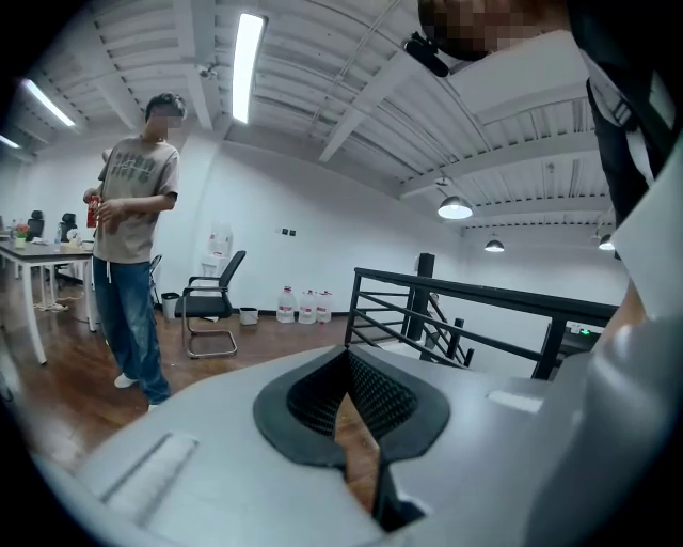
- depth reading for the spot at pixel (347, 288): 2.79 m
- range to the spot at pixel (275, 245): 2.20 m
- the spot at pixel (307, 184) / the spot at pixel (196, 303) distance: 2.15 m
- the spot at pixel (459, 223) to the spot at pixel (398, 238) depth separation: 1.12 m
